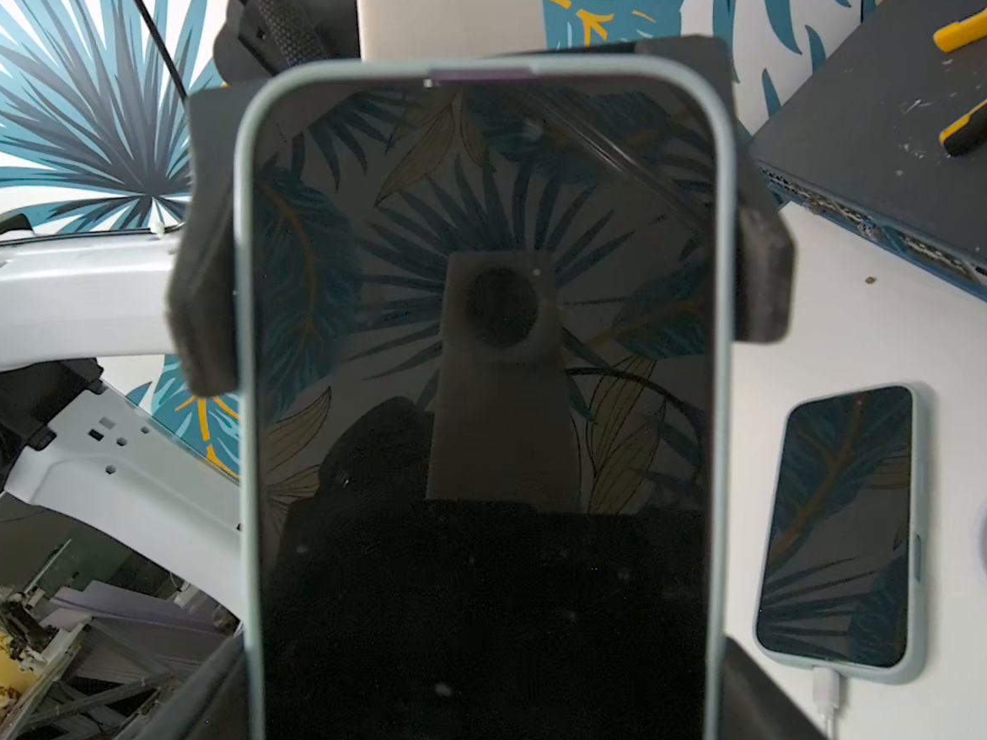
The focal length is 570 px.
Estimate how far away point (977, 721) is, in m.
0.219
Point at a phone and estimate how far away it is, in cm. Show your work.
Position in the image: (839, 589)
Edges: (839, 394), (839, 670)
Apparent size = 670 - 394 = 276 px
True size ~ 14.8 cm
Distance from the camera = focal length * true size / apparent size = 570 * 14.8 / 276 = 30.6 cm
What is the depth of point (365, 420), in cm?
8.5
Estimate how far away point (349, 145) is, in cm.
8.1
